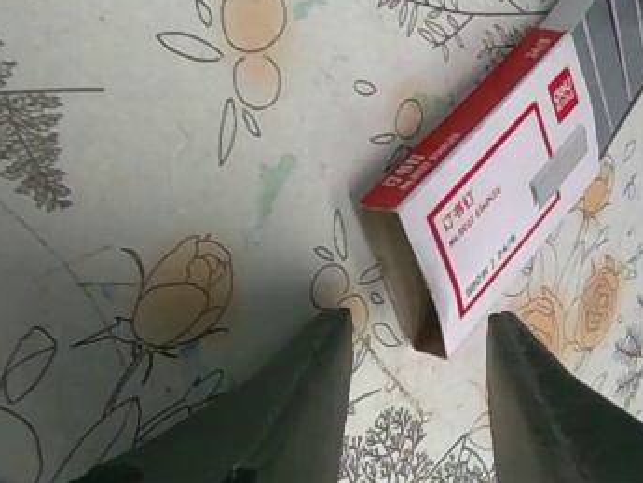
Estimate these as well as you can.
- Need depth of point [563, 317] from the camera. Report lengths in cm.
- That's 22.2 centimetres.
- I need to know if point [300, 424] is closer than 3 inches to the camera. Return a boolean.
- False
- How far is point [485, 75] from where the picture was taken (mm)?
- Point [485, 75] sits about 172 millimetres away.
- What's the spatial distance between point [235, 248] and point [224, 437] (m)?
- I get 0.047 metres.
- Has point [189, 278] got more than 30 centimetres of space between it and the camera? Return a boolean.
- False
